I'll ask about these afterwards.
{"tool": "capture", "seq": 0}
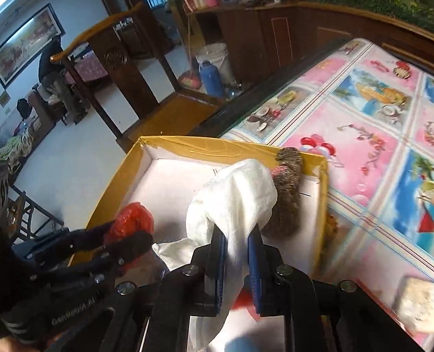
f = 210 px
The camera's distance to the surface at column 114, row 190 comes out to 24 cm.
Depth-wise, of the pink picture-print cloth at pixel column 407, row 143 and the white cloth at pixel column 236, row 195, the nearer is the white cloth.
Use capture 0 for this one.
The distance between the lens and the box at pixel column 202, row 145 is 24 cm.
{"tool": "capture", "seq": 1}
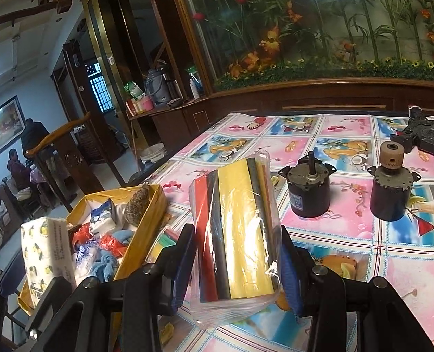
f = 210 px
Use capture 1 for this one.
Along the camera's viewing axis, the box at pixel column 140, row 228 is 30 cm out.
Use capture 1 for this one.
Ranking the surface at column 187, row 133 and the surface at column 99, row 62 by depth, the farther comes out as the surface at column 99, row 62.
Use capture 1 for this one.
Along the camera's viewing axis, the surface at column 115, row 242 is 30 cm out.
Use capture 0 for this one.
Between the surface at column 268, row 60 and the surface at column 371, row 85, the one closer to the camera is the surface at column 371, row 85.
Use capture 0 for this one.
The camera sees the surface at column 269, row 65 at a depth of 133 cm.
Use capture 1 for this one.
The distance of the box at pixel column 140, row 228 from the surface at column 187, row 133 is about 146 cm.
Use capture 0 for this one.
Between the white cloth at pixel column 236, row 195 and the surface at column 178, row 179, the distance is 16 cm.
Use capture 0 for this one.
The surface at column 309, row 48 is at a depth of 110 cm.
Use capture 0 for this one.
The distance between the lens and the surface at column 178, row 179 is 26 cm.
